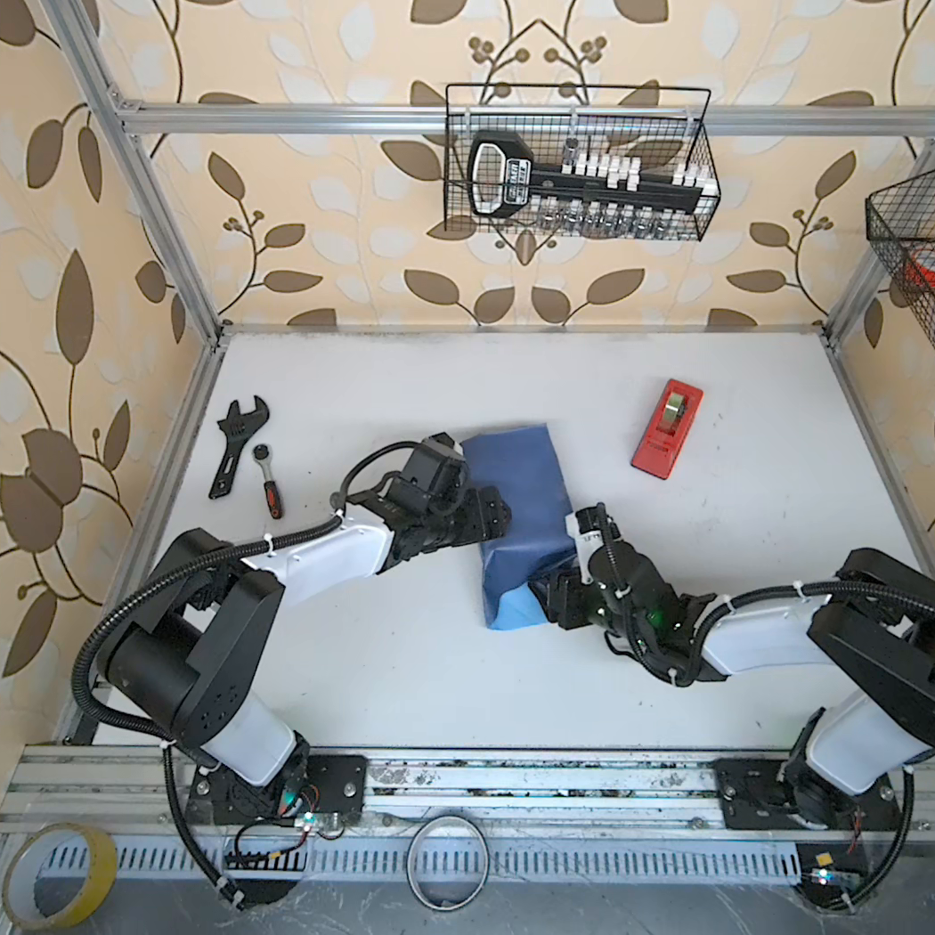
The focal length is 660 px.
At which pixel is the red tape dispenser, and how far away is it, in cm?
(668, 425), 102.5 cm
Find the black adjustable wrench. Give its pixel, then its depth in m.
(239, 423), 1.083 m
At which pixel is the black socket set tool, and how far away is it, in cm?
(505, 176), 85.4 cm
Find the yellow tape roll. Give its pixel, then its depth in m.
(102, 858), 0.721 m
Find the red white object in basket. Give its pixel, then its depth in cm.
(931, 272), 82.1 cm
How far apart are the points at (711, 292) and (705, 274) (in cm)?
3.9
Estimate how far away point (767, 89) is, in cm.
91.1
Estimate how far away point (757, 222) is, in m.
1.085
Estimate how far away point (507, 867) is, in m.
0.712
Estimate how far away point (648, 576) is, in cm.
70.1
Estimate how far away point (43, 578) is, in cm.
81.8
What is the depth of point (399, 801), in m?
0.757
